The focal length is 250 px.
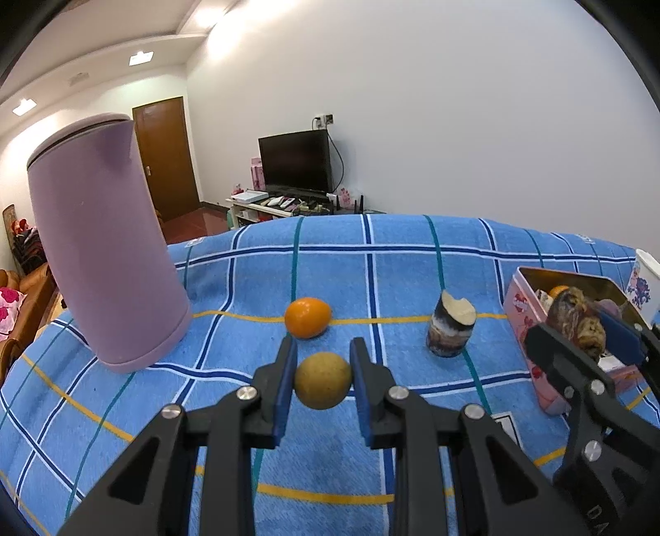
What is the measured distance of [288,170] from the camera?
180.7 centimetres

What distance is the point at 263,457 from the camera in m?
0.126

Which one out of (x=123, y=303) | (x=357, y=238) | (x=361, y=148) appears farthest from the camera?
(x=361, y=148)

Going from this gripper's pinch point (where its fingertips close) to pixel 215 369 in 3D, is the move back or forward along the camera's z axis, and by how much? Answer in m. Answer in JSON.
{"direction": "forward", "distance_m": 0.058}

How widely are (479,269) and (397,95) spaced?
135.2 cm

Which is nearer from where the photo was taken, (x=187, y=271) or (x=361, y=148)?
(x=187, y=271)

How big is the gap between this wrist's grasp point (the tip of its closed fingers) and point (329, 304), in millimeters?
119

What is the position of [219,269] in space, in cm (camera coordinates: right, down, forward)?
(-12.4, -1.5, 28.6)

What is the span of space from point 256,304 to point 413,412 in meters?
0.217

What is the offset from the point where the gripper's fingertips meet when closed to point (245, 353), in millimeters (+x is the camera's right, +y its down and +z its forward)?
(-66, 26, 72)

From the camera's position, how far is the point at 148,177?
3.113 meters

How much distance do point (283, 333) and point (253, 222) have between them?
207.2 centimetres

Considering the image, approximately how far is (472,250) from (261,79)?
2464 mm

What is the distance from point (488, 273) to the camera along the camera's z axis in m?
0.246

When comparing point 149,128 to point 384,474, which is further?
point 149,128

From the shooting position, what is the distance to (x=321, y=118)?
1.506m

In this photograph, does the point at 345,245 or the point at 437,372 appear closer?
the point at 437,372

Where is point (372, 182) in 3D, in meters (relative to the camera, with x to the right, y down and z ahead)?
(0.316, -0.635, 1.506)

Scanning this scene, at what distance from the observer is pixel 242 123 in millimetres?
2204

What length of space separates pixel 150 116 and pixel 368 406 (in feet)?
15.341

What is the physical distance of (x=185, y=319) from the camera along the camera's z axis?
24.0 cm

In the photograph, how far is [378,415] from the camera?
0.072 metres

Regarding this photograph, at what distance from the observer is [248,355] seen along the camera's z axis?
20.1 cm

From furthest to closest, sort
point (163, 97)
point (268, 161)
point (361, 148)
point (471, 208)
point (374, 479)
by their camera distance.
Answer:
point (163, 97)
point (268, 161)
point (361, 148)
point (471, 208)
point (374, 479)

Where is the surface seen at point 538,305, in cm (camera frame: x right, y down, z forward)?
(18.8, 2.0, 15.9)

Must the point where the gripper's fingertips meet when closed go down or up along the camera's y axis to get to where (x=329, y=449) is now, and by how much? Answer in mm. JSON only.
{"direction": "down", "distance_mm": 69}

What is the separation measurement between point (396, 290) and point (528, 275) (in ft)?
0.515
